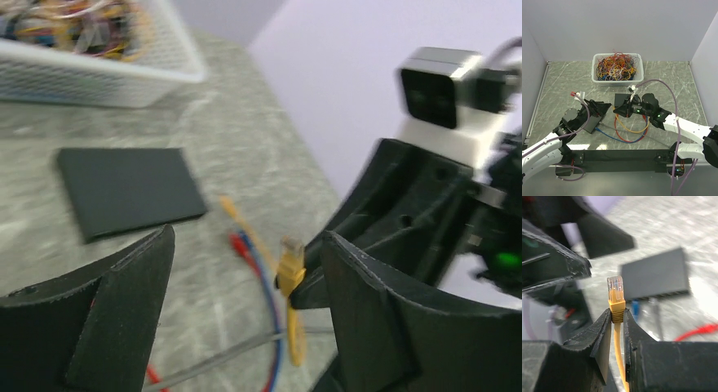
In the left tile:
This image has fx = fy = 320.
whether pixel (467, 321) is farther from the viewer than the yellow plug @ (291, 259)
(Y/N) N
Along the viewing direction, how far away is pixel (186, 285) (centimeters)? Roughly 36.9cm.
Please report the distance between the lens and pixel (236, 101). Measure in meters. About 0.678m.
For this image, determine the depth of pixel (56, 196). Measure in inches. 12.6in, roughly.
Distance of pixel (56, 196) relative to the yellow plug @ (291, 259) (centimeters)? Roughly 26.5cm.
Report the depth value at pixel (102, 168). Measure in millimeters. Around 342mm.
